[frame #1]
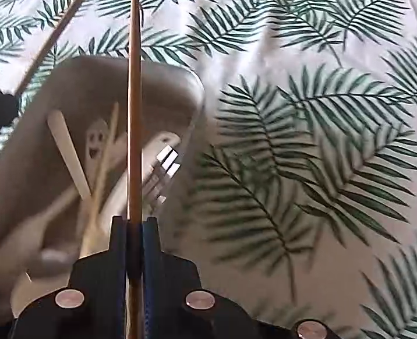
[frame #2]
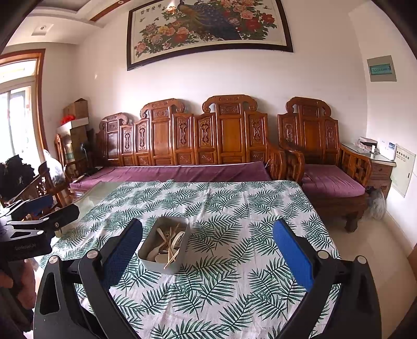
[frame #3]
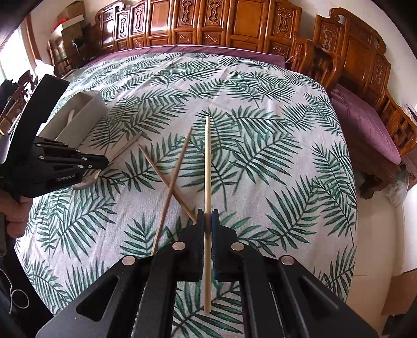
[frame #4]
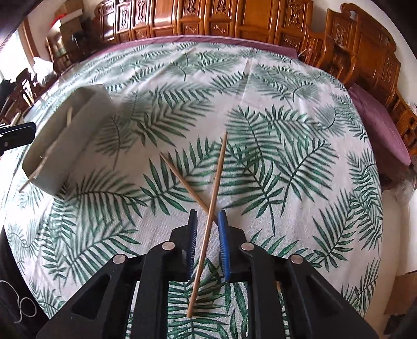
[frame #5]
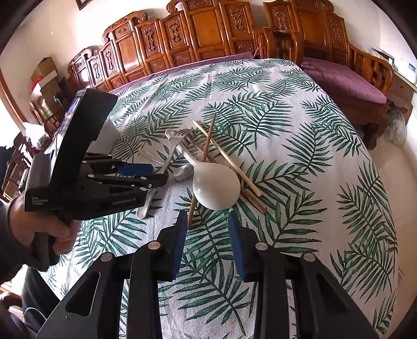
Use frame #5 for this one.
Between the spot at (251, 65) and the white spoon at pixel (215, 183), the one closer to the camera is the white spoon at pixel (215, 183).
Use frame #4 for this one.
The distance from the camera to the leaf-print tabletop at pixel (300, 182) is 16.7 cm.
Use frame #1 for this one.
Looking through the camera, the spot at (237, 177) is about 25.6 cm away.
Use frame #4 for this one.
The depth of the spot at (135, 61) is 35.5 cm.
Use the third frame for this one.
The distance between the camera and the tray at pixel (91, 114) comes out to 24.0 cm.
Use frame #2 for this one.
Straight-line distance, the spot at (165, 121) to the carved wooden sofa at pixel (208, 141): 49.3 cm.
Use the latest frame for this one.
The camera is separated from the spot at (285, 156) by 20.1 cm.
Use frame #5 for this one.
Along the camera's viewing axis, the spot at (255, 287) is 12.2 cm out.
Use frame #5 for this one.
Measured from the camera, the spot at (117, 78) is 113.0 cm away.
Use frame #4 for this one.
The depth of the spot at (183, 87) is 25.8 cm.
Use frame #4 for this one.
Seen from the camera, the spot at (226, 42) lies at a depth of 66.7 cm.
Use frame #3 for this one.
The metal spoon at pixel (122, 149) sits 22.6 cm from the camera.
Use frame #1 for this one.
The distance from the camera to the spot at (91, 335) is 6.7 cm.
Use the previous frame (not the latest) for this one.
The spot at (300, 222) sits 14.6 cm from the camera.
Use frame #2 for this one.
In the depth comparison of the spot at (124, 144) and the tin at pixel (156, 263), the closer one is the tin at pixel (156, 263).
